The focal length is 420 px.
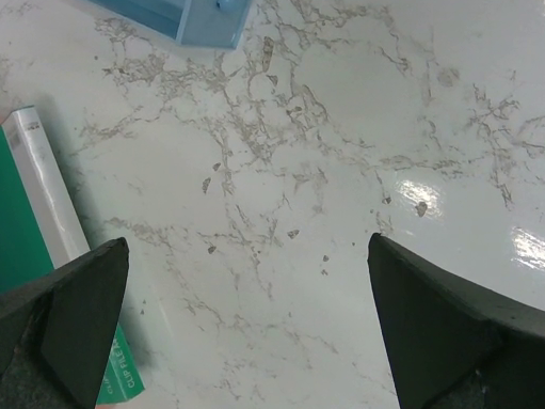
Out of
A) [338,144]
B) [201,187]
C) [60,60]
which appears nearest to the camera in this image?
[338,144]

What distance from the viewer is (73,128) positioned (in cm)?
43.1

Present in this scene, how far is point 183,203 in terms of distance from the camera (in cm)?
39.4

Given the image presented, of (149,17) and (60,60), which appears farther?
(60,60)

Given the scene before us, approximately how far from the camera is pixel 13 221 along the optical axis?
44.6 centimetres

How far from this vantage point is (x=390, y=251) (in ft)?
0.417

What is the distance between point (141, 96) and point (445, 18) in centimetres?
26.4

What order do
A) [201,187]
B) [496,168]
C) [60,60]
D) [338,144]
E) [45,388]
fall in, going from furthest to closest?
[60,60]
[201,187]
[338,144]
[496,168]
[45,388]

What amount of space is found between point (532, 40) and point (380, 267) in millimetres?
213

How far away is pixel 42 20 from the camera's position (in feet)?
1.367

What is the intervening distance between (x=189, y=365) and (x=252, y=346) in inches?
3.37

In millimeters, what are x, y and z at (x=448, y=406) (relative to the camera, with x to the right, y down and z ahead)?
(38, 43, 92)

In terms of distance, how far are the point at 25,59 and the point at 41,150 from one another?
0.389 feet

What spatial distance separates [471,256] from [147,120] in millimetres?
298

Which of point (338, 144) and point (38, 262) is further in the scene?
point (38, 262)

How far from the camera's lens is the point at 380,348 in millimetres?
348

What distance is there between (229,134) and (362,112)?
0.373 ft

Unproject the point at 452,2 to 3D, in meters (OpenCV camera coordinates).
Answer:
(0.117, -0.131, 0.272)

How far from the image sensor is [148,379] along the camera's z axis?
46.9 centimetres

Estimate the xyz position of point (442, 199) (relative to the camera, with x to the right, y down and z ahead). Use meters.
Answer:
(0.120, -0.004, 0.302)

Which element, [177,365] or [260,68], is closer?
[260,68]

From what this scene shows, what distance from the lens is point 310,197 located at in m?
0.342

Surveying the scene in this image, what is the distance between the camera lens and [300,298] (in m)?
0.367
